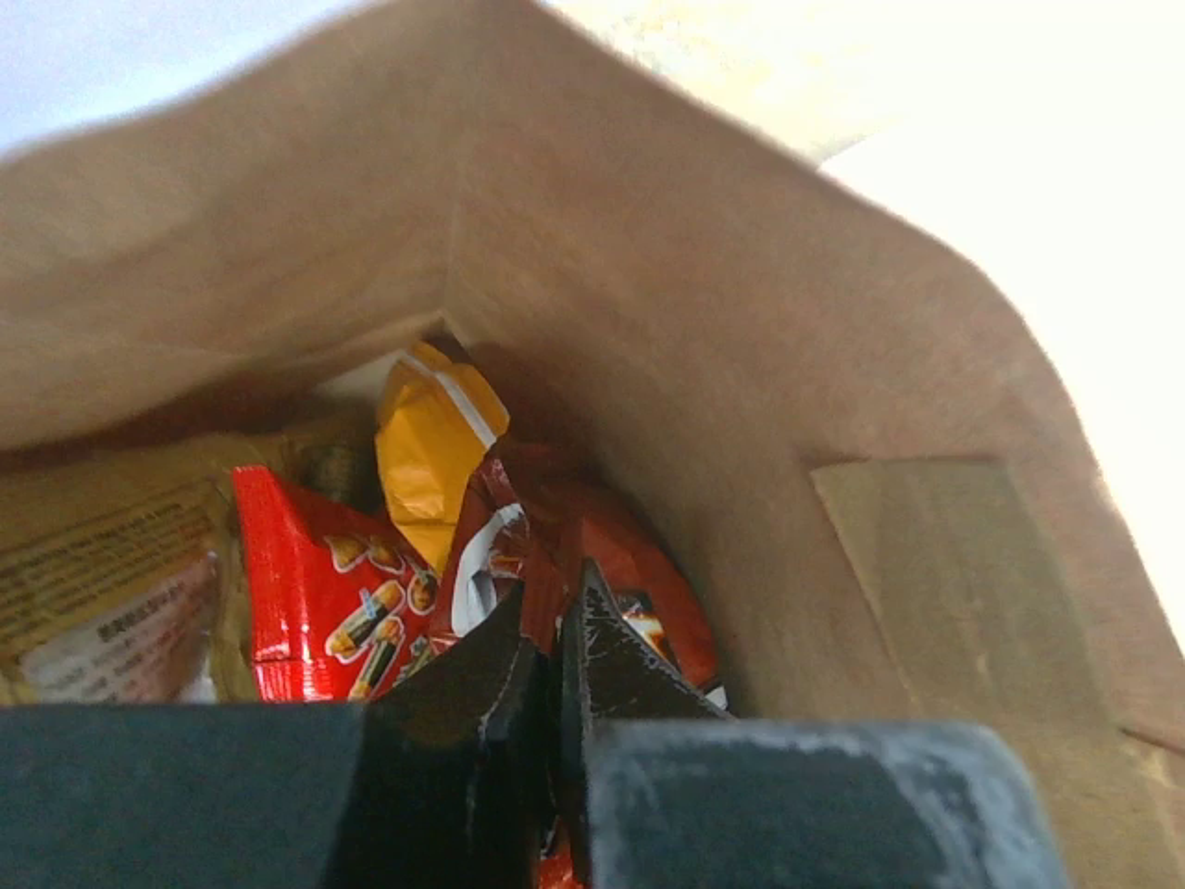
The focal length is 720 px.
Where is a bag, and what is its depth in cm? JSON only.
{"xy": [437, 165], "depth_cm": 10.0}
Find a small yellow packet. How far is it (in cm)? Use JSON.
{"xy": [441, 415], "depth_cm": 19.0}
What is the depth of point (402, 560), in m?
0.21
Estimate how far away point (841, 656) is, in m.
0.14
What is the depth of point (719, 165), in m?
0.08
